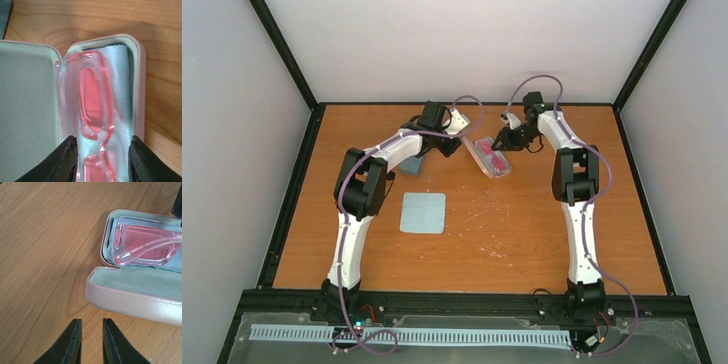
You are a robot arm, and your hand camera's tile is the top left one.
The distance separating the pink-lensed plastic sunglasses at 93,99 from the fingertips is 33 mm.
